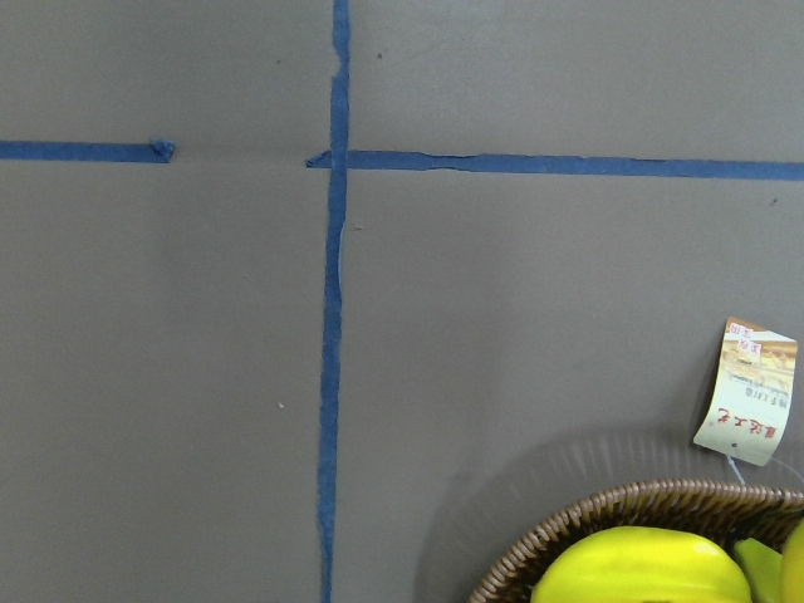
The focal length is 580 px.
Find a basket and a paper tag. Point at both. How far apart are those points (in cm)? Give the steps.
Basket: at (724, 511), depth ≈ 28.5 cm
Paper tag: at (746, 417), depth ≈ 30.8 cm
Difference across the image ≈ 4.8 cm
Depth difference = 30.8 - 28.5 = 2.3 cm
Distance = √(difference across the image² + depth difference²) = √(4.8² + 2.3²) = 5.3 cm
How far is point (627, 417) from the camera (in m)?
0.317
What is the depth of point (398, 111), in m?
0.317
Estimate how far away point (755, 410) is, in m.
0.309
